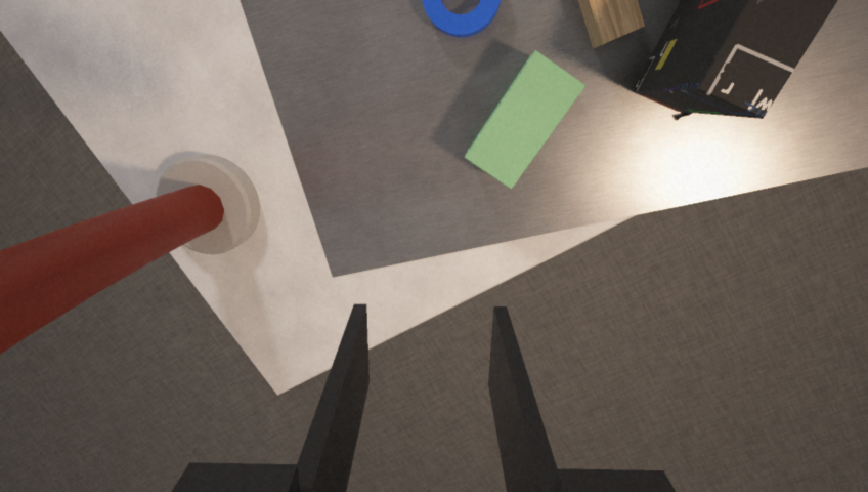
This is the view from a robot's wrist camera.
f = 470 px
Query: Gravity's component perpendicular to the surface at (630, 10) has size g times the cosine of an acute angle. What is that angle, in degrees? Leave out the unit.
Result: 0
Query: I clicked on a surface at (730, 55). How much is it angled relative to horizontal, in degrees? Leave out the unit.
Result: 0
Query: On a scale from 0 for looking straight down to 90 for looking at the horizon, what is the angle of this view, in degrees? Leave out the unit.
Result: 19
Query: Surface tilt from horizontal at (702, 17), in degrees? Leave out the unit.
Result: 90
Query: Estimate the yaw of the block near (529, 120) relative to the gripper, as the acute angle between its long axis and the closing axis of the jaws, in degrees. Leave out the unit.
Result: 58
